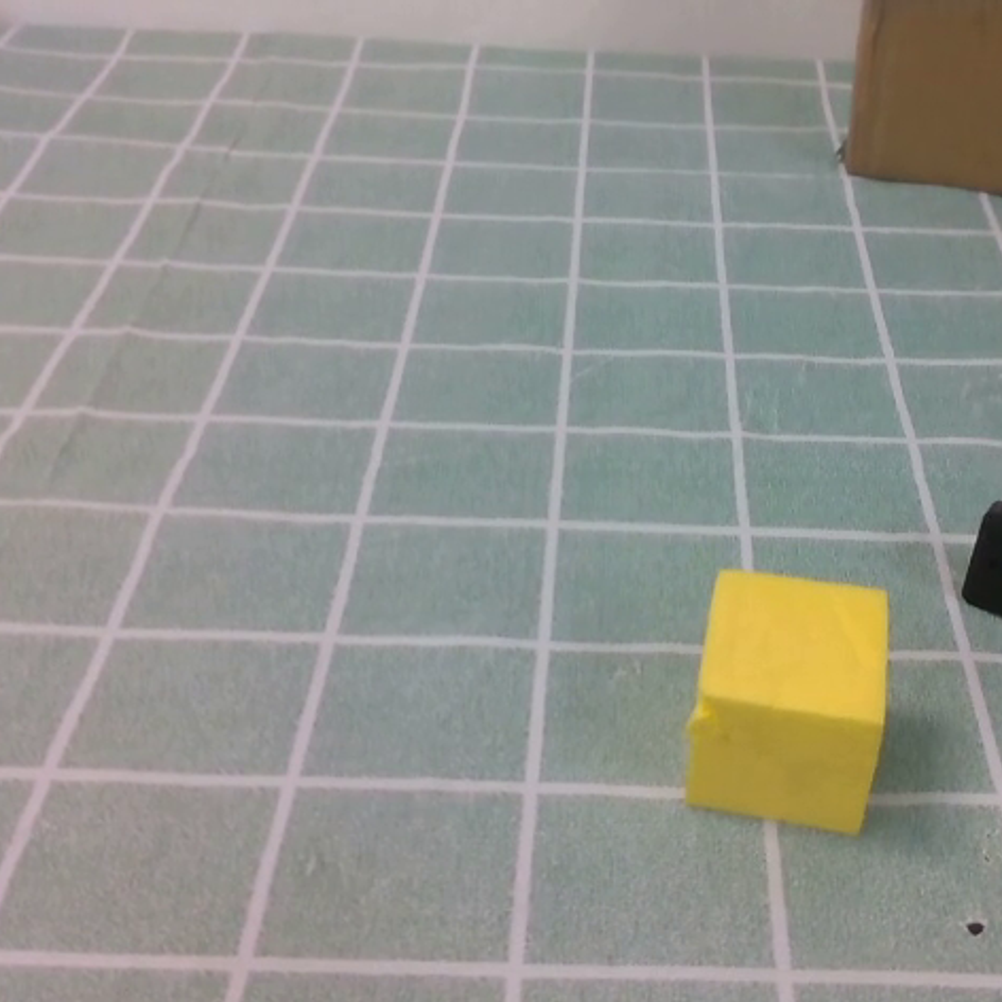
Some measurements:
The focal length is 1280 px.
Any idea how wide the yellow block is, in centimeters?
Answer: 3.5 centimetres
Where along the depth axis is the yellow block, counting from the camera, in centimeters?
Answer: 23.7 centimetres
